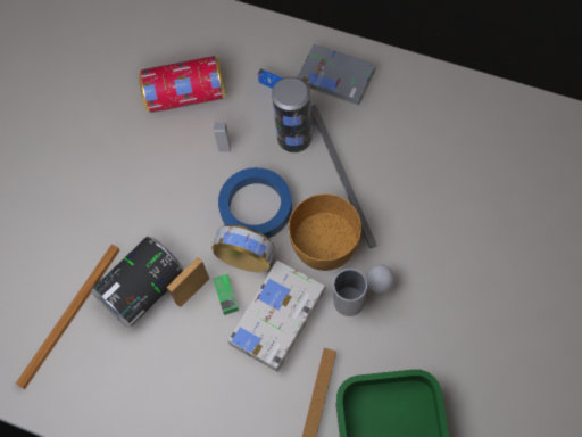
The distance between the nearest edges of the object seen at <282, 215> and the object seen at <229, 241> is 1.1 centimeters.
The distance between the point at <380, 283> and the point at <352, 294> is 4.9 centimeters.
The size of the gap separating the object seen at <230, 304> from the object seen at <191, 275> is 0.8 centimeters.
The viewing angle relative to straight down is 23 deg.
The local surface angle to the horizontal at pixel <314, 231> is 0 deg.
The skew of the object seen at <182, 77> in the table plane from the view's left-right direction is 11 deg.
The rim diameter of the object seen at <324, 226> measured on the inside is 9.7 centimeters.
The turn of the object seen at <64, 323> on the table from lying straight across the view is 60 deg.
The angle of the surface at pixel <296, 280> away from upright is 90 deg.
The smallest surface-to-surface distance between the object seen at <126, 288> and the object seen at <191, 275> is 1.1 centimeters.
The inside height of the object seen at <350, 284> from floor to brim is 6.9 centimeters.
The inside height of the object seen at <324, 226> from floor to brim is 5.2 centimeters.
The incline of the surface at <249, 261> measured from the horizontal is 89 deg.
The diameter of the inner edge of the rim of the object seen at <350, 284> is 4.1 centimeters.
